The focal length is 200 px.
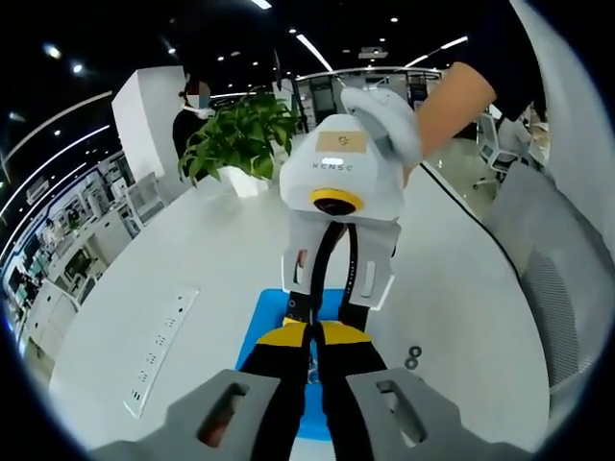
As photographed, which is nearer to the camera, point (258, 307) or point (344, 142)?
point (344, 142)

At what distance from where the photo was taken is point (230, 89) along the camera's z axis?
13.162 ft

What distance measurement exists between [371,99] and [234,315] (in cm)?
31.4

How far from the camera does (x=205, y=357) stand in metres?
0.219

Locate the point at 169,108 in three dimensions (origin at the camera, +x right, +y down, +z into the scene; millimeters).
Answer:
(-2149, -1872, 2070)

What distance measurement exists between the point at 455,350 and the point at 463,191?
2.526 metres

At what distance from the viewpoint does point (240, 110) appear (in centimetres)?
50.7

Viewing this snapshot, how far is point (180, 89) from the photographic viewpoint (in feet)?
7.088

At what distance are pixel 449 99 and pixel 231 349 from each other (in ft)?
1.330

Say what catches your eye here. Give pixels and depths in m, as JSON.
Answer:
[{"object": "white table", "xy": [461, 288], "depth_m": 0.229}, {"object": "blue container", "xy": [264, 321], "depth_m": 0.228}]

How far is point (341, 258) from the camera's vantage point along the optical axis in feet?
1.116

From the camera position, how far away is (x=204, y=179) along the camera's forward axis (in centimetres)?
109.7

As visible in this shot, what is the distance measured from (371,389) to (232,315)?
0.286 m

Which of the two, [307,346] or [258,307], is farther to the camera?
[258,307]

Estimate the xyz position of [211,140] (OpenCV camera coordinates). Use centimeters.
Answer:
(-28.0, -25.6, 48.0)

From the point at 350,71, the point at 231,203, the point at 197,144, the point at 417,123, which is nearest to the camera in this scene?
the point at 417,123

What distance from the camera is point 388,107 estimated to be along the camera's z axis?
8.4 cm

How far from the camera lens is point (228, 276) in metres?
0.356
